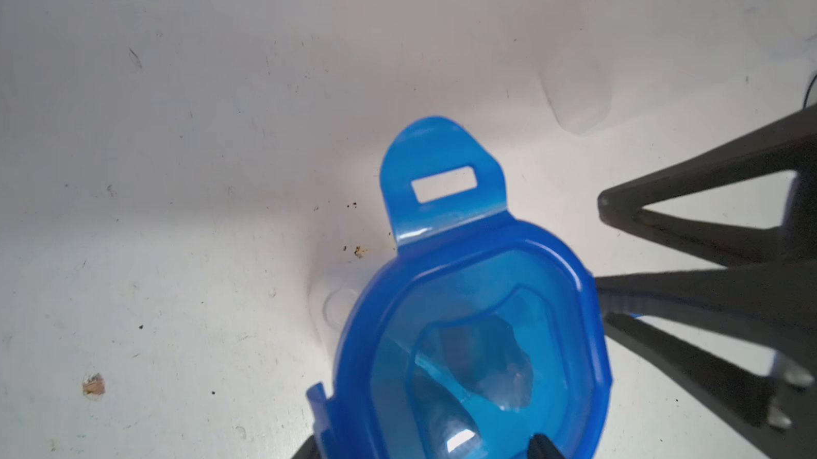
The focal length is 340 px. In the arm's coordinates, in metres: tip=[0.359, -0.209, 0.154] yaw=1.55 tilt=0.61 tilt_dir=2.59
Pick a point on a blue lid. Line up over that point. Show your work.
Blue lid: pixel (470, 346)
Spot straight below the gripper: (413, 445)
Offset right in the image: about 0.016 m
Offset up in the image: about 0.025 m
Image right, in the arm's axes = (cos(yaw), sin(yaw)) = (cos(1.55), sin(1.55)) = (0.021, 1.000)
Image up, in the arm's axes = (-sin(yaw), cos(yaw)) = (-1.000, 0.021)
Move = offset right * image right + offset up * image up = 0.016 * (0.021, 1.000) + 0.025 * (-1.000, 0.021) = (-0.025, 0.017) m
Goal = tip + move = (0.359, -0.209) + (-0.025, 0.017) = (0.334, -0.192) m
Length of the move = sqrt((-0.025)^2 + 0.017^2) = 0.030 m
Lined up before the move (within 0.02 m)? 0.030 >= 0.02, so no
